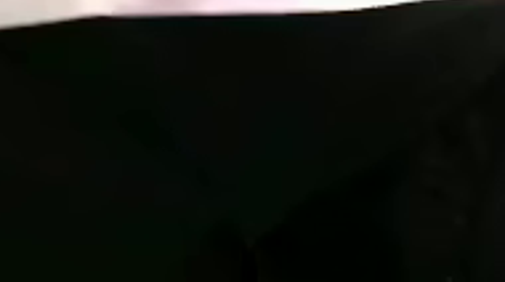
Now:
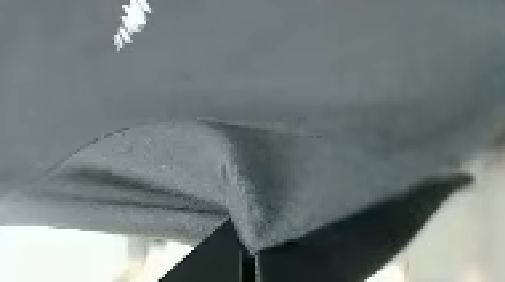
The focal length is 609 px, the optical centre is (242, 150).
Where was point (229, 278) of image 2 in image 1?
on the gripper
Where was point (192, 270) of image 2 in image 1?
on the gripper
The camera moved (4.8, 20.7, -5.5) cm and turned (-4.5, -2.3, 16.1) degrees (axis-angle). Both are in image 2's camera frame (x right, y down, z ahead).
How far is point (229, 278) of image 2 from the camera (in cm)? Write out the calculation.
Match in image 1: it moves with the camera, so can't triangulate
Depth by eye: about 12.4 cm
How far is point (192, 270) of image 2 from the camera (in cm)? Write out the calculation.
Match in image 1: it moves with the camera, so can't triangulate
Depth by eye: about 12.7 cm
